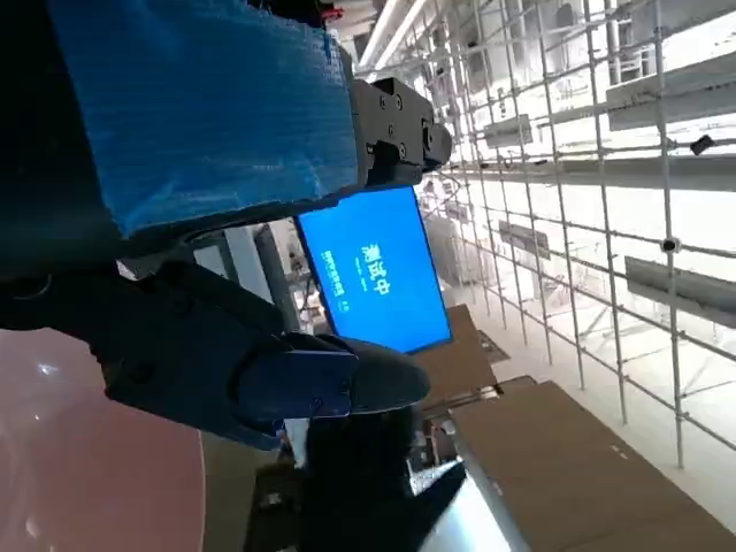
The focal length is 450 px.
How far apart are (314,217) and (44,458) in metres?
1.012

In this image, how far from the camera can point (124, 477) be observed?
0.289 metres

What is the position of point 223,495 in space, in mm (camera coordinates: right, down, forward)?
(-771, 1166, 2416)

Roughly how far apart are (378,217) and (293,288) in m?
0.325

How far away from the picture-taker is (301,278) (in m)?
1.349

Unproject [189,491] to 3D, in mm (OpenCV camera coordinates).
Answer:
(-116, 140, 294)

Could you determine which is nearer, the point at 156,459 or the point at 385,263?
the point at 156,459

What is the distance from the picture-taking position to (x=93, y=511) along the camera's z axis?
27.3 centimetres

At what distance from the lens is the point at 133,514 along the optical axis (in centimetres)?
27.9

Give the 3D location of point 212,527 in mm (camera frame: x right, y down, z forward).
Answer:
(-764, 1229, 2212)

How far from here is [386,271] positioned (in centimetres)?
129.3

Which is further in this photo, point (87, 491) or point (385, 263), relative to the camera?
point (385, 263)

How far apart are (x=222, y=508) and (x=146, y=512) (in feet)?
7.973

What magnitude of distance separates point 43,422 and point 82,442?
2.6cm

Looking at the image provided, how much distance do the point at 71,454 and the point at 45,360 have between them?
2.51 inches

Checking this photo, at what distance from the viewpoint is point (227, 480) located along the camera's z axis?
8.190 ft

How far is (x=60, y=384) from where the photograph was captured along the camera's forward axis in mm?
276

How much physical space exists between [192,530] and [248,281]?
2.809ft

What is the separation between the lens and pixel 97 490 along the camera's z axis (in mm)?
280

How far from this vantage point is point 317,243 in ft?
4.117
